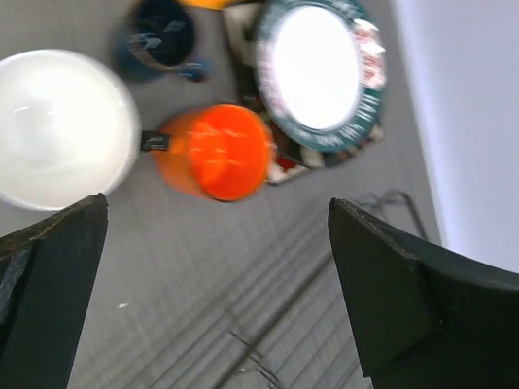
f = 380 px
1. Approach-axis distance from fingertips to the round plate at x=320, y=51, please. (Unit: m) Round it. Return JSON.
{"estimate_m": 0.31}
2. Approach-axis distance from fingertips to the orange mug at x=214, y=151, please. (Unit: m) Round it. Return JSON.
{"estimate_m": 0.18}
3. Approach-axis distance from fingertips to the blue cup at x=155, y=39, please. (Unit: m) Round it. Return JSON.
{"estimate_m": 0.22}
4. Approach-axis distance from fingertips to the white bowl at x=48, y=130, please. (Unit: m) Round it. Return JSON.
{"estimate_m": 0.14}
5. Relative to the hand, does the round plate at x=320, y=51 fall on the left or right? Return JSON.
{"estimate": "right"}
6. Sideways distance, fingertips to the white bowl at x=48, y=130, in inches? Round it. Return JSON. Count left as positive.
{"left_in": 6}
